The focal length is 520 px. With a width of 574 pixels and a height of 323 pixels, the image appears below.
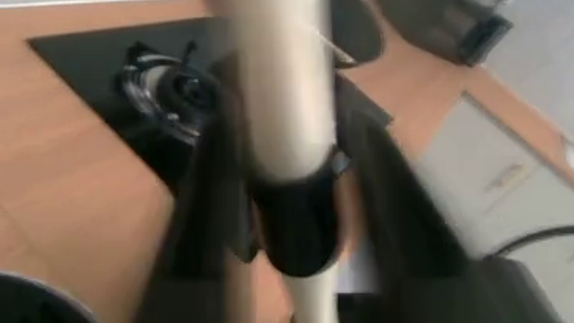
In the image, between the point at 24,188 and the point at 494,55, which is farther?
the point at 494,55

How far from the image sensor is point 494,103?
147.9cm

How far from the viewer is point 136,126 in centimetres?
62.6

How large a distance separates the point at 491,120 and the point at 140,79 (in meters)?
1.11

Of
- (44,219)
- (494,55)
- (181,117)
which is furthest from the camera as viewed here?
(494,55)

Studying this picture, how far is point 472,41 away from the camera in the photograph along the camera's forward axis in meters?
1.46

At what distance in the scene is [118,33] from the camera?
737 mm

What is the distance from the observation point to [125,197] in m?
0.55

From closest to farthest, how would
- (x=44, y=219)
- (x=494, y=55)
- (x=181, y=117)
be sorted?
(x=44, y=219) → (x=181, y=117) → (x=494, y=55)

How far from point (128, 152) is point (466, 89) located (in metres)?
1.10

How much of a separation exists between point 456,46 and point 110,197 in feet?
3.94

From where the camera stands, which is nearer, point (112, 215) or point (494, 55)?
point (112, 215)

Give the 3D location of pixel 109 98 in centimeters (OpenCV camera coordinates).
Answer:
(-22.4, -8.0, 63.2)

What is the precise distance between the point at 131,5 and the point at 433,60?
0.93m

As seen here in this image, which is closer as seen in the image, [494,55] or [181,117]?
[181,117]

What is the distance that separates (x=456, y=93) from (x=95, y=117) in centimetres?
103.2

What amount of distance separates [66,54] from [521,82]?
4.567ft

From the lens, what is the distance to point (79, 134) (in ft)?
1.87

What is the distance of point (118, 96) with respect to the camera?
645 millimetres

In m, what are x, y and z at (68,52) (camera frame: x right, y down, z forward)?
(-0.286, -0.142, 0.649)

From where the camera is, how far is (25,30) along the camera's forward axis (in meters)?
0.63

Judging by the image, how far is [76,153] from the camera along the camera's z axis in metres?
0.55

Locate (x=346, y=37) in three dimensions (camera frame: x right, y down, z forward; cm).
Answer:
(10.5, -22.2, 91.5)
